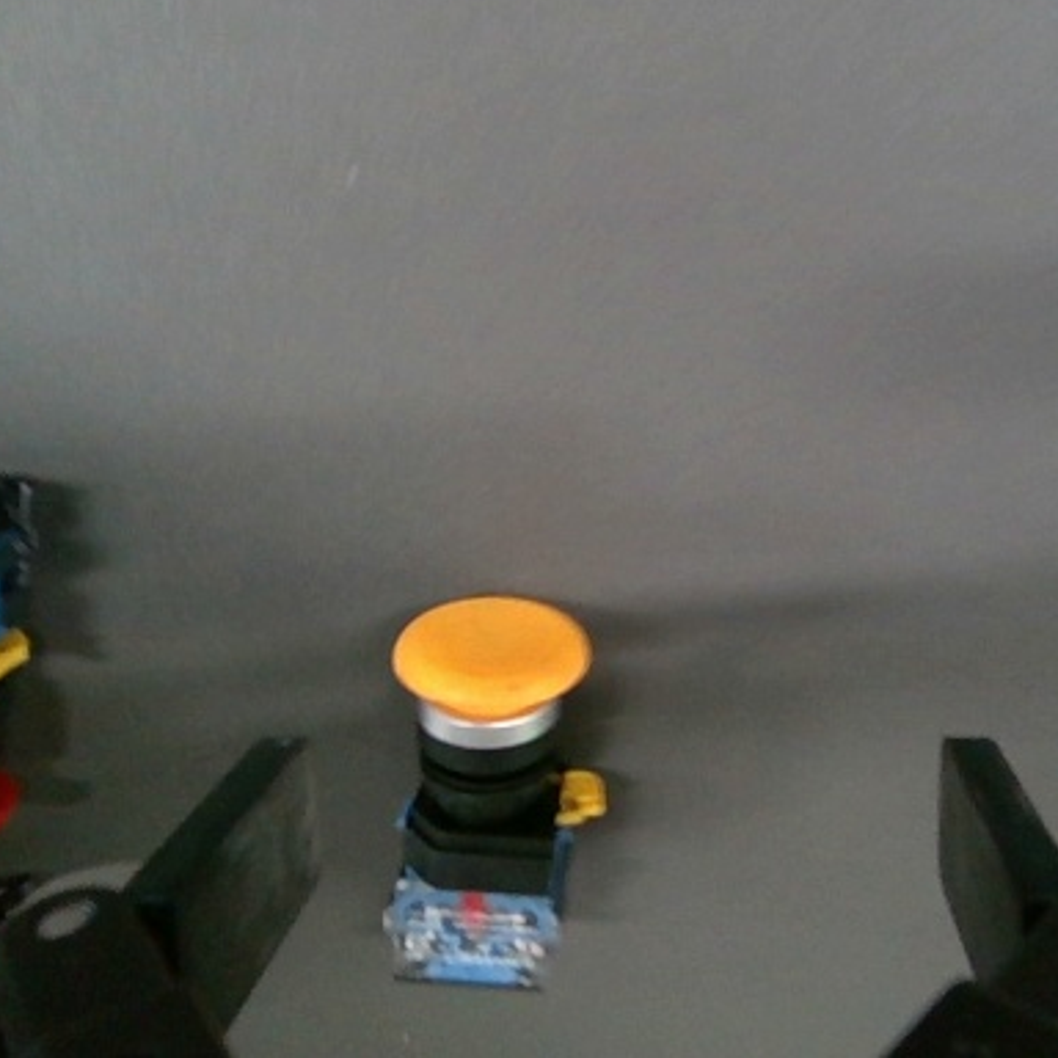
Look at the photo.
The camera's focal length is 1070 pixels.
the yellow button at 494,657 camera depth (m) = 0.220
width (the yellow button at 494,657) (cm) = 4.0
